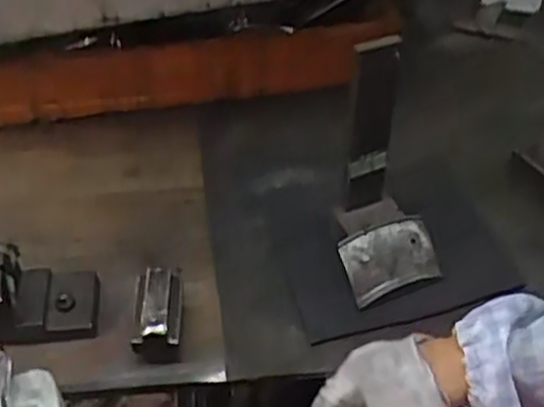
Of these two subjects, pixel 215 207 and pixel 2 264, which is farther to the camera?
pixel 215 207

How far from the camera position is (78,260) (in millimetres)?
693

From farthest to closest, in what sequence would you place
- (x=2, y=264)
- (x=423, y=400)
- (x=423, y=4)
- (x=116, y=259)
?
(x=423, y=4), (x=116, y=259), (x=2, y=264), (x=423, y=400)

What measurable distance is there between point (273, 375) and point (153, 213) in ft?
0.75

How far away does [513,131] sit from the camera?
33.61 inches

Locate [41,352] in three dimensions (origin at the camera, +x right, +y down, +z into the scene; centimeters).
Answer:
(-19.7, 12.8, 63.2)

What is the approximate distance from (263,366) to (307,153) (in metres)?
0.25

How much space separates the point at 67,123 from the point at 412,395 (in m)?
0.52

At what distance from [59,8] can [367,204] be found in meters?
0.34

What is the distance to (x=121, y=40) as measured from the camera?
0.80 meters

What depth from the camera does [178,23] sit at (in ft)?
2.72

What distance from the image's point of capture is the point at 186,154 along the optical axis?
780 mm

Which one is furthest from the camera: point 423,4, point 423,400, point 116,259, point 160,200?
point 423,4

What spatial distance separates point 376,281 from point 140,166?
0.985ft

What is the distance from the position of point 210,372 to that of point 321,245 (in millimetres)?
165

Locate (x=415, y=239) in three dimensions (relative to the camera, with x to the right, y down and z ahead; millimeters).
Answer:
(130, 32, 664)

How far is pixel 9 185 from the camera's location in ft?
2.57

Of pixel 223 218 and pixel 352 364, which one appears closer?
pixel 352 364

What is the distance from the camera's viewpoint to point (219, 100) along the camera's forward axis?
2.767 feet

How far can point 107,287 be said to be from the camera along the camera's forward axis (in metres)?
0.68

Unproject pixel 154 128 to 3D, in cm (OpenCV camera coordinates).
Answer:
(-13.3, -8.5, 83.2)

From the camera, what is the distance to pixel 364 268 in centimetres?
65.4

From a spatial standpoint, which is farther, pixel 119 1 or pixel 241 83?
pixel 241 83
